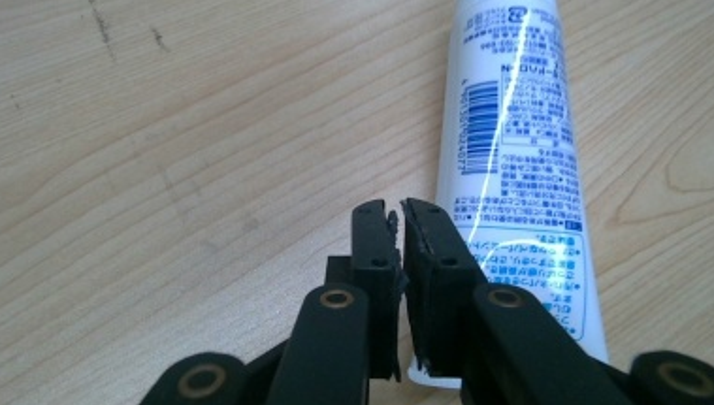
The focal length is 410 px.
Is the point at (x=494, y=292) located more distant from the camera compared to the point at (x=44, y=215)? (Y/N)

N.

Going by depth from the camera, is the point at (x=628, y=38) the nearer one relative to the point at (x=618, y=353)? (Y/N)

N.

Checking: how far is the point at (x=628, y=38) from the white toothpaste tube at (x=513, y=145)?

Approx. 109 mm.

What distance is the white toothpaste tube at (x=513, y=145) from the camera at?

Approx. 130 mm.

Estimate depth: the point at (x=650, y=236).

Approx. 149 mm.

